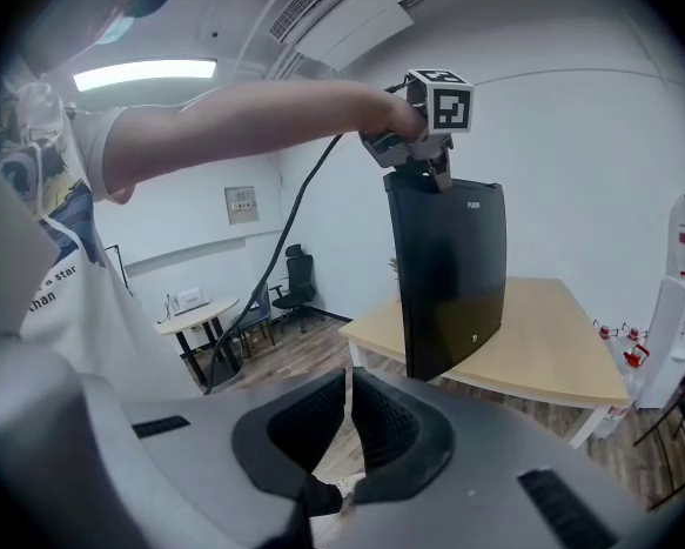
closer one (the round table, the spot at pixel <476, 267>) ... spot at pixel <476, 267>
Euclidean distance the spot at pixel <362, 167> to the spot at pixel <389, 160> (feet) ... 5
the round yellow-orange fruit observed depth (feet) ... not found
